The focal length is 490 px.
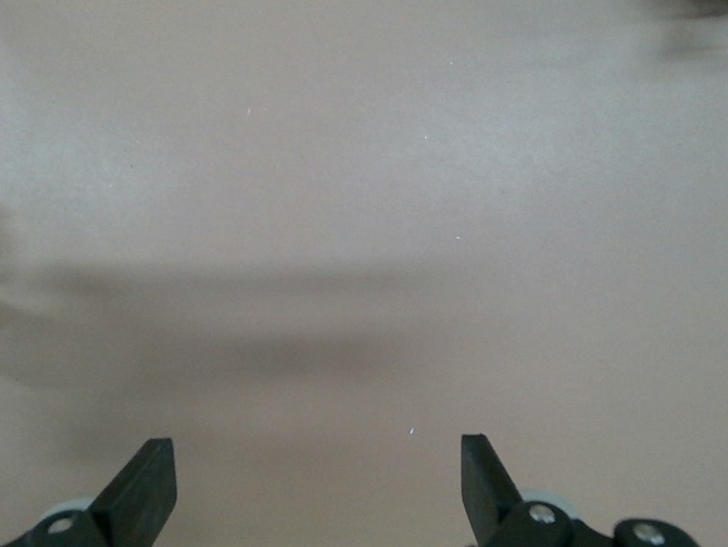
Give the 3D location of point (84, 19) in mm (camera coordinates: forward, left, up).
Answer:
(532, 315, 287)

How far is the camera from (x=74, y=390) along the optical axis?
598 mm

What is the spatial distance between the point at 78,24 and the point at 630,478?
2.598ft

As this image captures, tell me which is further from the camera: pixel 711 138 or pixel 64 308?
pixel 64 308

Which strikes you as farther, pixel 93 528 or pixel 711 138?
pixel 711 138

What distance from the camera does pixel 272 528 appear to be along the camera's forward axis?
1.944ft

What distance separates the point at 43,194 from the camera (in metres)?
0.567

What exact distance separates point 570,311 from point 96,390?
0.565 meters

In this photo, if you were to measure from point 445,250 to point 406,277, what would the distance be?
0.165 ft

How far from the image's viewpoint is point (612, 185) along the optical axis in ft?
1.616

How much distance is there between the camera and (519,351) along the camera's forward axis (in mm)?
527

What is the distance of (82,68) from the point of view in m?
0.540

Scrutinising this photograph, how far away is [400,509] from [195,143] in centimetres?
48.1

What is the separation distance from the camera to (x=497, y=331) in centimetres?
52.7

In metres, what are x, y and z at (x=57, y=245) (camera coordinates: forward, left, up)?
(0.574, 0.370, 0.033)

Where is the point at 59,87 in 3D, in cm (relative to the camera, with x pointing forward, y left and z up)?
(54.6, 35.2, 21.5)

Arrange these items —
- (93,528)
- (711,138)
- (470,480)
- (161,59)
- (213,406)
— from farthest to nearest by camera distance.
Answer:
(213,406) > (161,59) > (711,138) > (470,480) > (93,528)

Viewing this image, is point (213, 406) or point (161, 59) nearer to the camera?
point (161, 59)

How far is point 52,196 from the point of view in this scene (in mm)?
566

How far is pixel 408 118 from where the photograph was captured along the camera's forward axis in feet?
1.663

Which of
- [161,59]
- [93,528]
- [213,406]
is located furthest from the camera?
[213,406]

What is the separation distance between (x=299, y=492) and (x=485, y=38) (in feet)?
1.788

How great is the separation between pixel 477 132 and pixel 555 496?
1.328 feet
